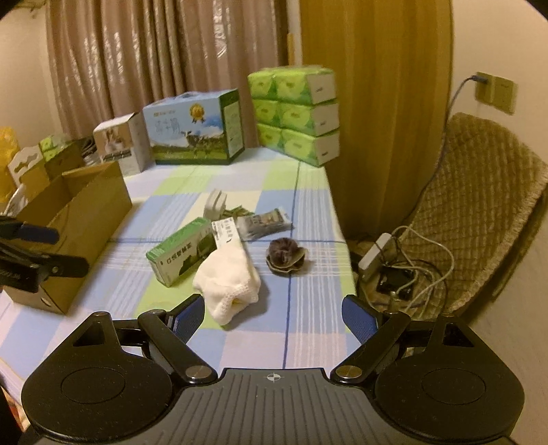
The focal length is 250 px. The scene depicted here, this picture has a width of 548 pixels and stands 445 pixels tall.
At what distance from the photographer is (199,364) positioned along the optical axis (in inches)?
2.39

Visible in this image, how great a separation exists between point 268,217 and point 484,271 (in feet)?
1.707

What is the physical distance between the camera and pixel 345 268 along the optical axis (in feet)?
1.237

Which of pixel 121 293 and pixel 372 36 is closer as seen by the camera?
pixel 121 293

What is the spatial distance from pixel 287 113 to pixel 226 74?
37.82 inches

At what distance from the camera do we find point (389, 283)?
718 millimetres

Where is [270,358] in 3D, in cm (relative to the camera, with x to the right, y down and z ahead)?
(-0.2, 14.0, 27.2)

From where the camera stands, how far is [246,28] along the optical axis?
114.0 cm

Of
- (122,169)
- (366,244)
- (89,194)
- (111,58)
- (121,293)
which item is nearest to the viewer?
(121,293)

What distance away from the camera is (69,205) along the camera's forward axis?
0.341 m

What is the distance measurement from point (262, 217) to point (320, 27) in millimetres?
583

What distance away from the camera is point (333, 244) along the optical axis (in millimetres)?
419

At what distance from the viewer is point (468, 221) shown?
53.6 centimetres

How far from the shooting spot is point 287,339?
292 millimetres

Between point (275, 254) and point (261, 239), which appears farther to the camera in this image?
point (261, 239)

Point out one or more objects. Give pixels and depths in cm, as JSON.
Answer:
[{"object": "dark scrunchie", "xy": [285, 255], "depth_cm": 36.2}, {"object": "green box", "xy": [181, 250], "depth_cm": 37.1}, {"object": "white sock", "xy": [227, 278], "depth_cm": 31.1}, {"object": "open cardboard box", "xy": [77, 219], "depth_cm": 36.6}, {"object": "silvery packet", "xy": [265, 223], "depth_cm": 44.0}]

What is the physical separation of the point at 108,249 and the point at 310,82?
56.7 centimetres

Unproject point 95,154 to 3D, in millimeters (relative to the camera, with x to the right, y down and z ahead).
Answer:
(-1196, -559, 1368)
